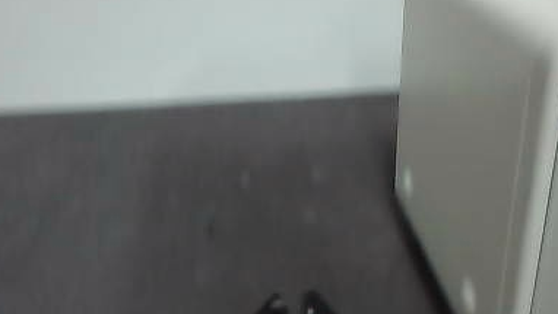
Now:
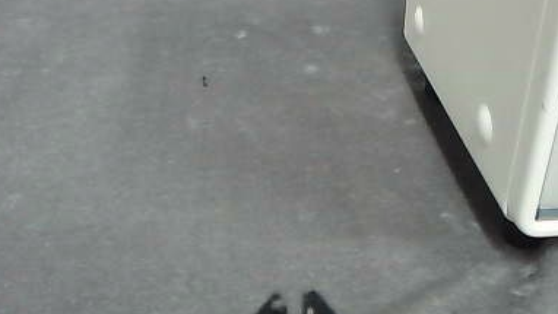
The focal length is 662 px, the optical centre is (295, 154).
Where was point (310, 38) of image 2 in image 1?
[308, 183]
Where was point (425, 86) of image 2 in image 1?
[415, 241]
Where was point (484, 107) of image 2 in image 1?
[467, 281]
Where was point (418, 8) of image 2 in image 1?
[407, 170]
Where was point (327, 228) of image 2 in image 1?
out of view
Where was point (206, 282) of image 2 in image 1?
out of view
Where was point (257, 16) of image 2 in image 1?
[258, 160]
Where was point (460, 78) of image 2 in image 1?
[446, 248]
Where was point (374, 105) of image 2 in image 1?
[369, 256]
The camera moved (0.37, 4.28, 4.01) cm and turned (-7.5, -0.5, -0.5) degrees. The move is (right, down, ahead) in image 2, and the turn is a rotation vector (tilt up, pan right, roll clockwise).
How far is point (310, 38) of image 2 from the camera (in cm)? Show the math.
Same point in image 1: (308, 183)
Lens distortion: small
Corrected for the turn = (308, 183) rotated by (7.5, 0.5, 0.5) degrees = (314, 96)
Parallax in y = 96 - 38 = 58 px
Pixels from centre = 96 - 154 = -58 px
Depth = (focal length × move down - pixels from centre × move ahead) / parallax = (662 × 4.28 - (-58) × 4.01) / 58 = (2833.36 - (-232.58)) / 58 = 3065.94 / 58 = 52.9 cm
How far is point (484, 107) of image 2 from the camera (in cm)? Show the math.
Same point in image 1: (467, 281)
Lens distortion: small
Corrected for the turn = (467, 281) rotated by (7.5, 0.5, 0.5) degrees = (470, 195)
Parallax in y = 195 - 107 = 88 px
Pixels from centre = 195 - 154 = 41 px
Depth = (focal length × move down - pixels from centre × move ahead) / parallax = (662 × 4.28 - 41 × 4.01) / 88 = (2833.36 - 164.41) / 88 = 2668.95 / 88 = 30.3 cm
